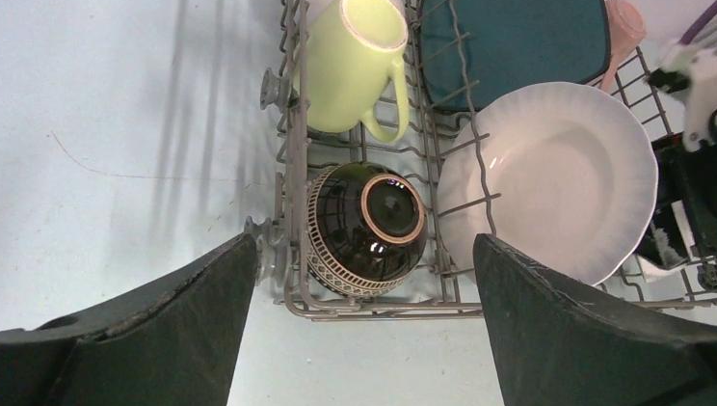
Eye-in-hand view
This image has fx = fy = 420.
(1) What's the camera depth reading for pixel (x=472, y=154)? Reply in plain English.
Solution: It's about 375 mm away.
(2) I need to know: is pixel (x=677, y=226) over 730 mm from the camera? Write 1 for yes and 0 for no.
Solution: 0
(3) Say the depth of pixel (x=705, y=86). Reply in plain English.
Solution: It's 273 mm away.
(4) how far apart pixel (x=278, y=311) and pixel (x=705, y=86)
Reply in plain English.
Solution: Around 342 mm, point to point.
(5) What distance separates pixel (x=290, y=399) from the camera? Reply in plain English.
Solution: Roughly 299 mm.
